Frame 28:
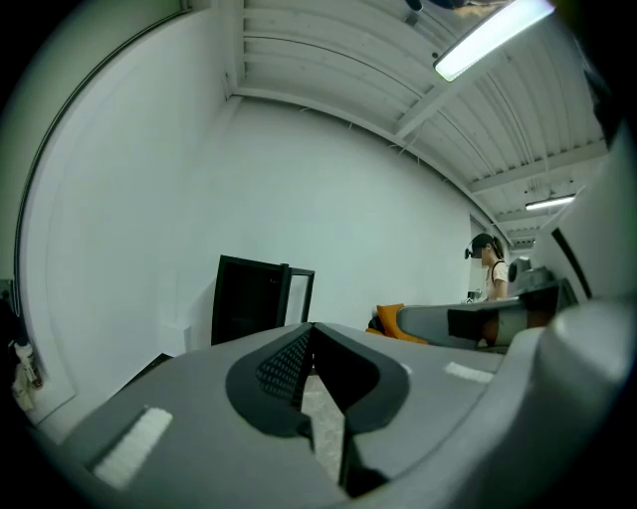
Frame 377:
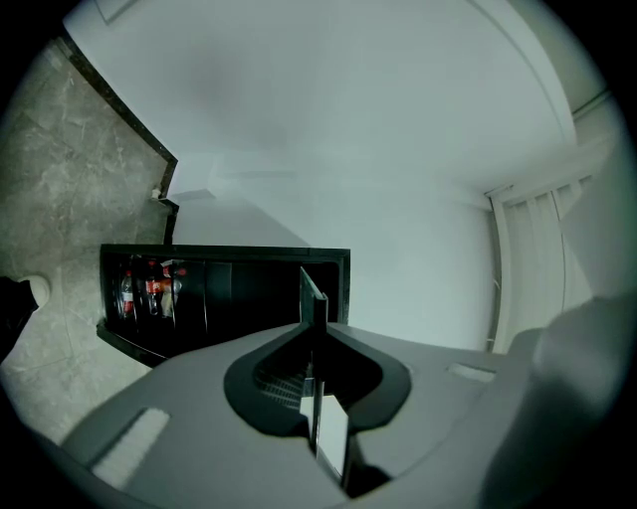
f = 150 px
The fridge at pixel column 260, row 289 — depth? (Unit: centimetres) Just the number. 65.0
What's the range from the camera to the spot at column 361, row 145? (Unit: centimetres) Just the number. 72.2
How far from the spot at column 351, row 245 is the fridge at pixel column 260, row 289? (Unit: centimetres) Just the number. 52.6
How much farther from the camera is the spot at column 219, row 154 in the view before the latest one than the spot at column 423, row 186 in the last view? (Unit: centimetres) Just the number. 18.4
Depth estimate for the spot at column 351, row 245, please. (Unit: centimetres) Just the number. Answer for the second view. 81.8
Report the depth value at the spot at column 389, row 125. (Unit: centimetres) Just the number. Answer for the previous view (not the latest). 138.9
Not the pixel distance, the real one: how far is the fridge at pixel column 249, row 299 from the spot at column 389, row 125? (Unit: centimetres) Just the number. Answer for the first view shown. 236.5
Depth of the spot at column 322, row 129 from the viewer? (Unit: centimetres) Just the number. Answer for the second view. 66.6
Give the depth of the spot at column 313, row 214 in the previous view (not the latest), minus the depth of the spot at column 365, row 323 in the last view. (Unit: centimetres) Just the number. 51.7
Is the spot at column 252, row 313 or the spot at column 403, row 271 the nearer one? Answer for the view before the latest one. spot at column 252, row 313
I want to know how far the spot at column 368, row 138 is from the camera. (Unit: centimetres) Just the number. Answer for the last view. 69.3
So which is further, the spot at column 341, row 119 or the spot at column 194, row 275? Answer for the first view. spot at column 341, row 119
